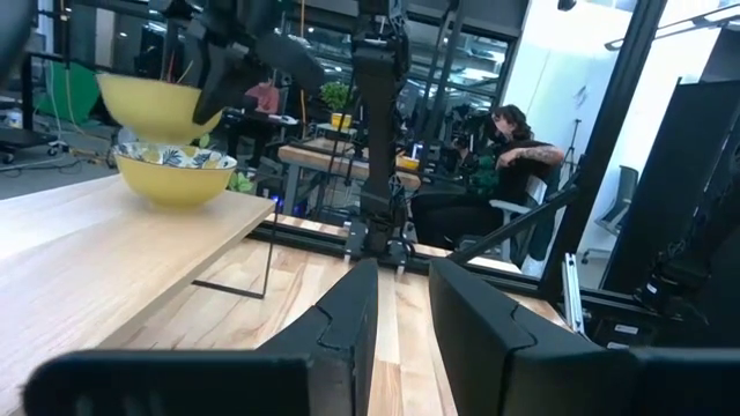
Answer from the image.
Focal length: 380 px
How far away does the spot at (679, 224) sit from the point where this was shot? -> Somewhere near 2277 mm.
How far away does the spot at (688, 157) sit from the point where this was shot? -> Somewhere near 2317 mm.
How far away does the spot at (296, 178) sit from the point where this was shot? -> Somewhere near 2163 mm.
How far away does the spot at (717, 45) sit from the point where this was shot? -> Somewhere near 3258 mm.
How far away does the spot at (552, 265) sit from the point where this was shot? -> Somewhere near 772 mm.
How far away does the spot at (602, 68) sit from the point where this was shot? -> Somewhere near 4007 mm.
